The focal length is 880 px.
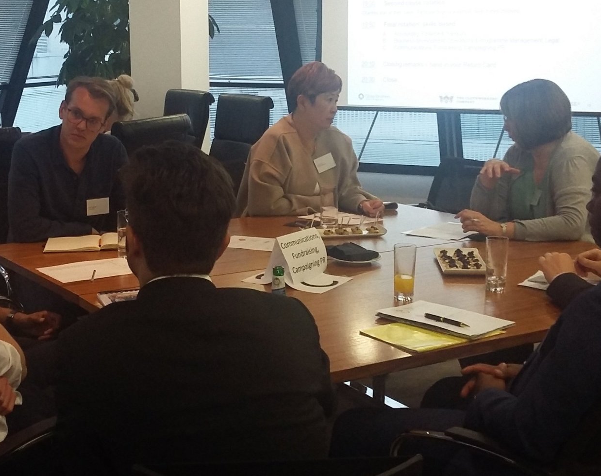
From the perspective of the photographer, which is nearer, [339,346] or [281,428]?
[281,428]

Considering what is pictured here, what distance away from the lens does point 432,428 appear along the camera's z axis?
223 cm

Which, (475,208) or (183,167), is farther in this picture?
(475,208)

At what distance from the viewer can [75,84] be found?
140 inches

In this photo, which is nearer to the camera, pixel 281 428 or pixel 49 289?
pixel 281 428

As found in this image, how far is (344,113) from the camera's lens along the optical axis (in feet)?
27.7

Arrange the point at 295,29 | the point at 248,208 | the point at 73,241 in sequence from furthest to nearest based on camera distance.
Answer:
the point at 295,29
the point at 248,208
the point at 73,241

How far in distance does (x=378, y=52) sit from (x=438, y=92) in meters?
0.54

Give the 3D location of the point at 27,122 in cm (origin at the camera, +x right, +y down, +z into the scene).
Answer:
(-291, -123, 927)

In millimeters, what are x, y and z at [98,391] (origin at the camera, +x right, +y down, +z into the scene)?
(-346, 263, 1485)

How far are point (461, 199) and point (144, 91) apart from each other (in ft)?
11.8

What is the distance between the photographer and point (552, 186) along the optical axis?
3.48 metres

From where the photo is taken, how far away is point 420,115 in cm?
817

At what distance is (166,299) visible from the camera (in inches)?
58.6

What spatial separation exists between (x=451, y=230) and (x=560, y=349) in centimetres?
184

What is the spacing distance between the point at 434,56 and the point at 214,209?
4.98m

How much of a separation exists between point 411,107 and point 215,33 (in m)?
2.76

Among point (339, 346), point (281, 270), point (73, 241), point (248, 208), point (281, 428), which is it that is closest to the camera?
point (281, 428)

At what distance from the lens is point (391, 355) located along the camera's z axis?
2.19 meters

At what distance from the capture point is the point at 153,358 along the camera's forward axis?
146 cm

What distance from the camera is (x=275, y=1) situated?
8156 millimetres

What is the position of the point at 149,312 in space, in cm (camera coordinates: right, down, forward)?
(-26, 13, 148)

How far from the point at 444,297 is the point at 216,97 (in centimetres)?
637
